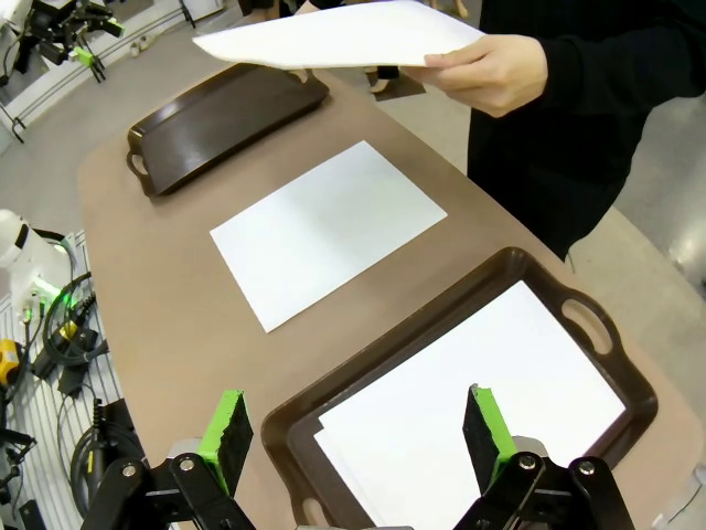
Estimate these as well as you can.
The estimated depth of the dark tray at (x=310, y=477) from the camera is 40 centimeters.
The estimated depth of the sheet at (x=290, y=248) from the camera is 56 centimeters.
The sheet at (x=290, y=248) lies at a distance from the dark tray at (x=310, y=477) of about 31 centimeters.
